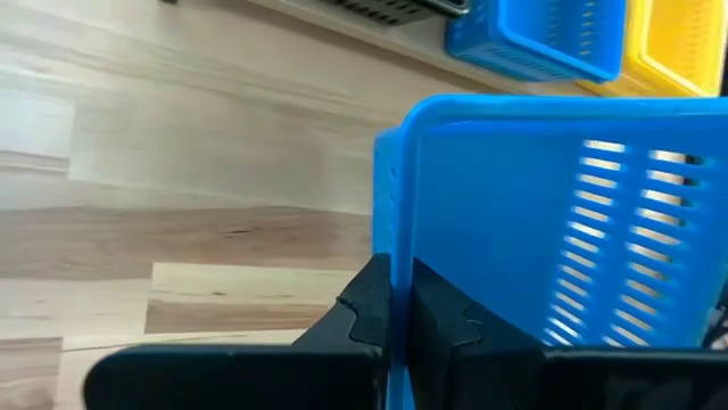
(1) Along the viewing direction, how far away is pixel [29, 183] in centimeters? Just the number.
Solution: 19.8
(2) In the actual world, pixel [463, 54] is how far from pixel [60, 277] in centimeters? Just the number.
Solution: 28.2
(3) What's the difference between how far pixel [463, 54] is and how far pixel [594, 289] is from the camera in centimeters? Just the number.
Solution: 8.7
(4) How far into the scene is pixel [60, 277], counting from the camera in centimeters? Just the number.
Solution: 20.6
(5) Need depth of pixel [120, 273] from the camera. Report lengths in centimeters. Just the number.
Solution: 21.9
(6) how far away is pixel [594, 289] from pixel [29, 183]
Report lengths in centimeters. Just the number.
Solution: 29.1
